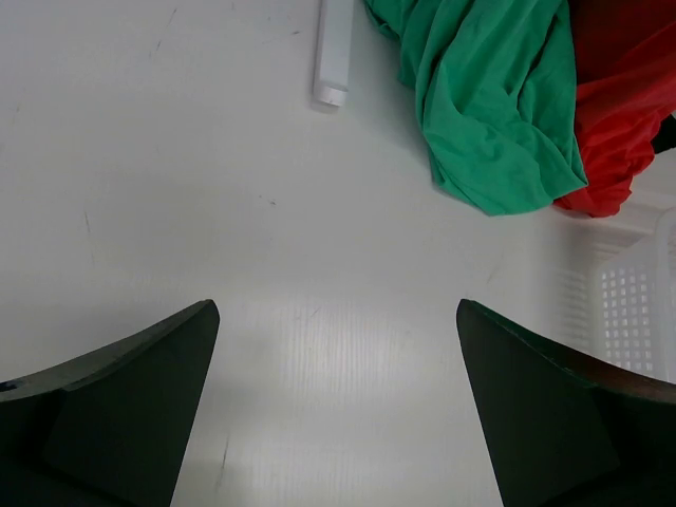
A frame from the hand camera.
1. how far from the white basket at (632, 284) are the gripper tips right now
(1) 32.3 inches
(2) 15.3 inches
(2)
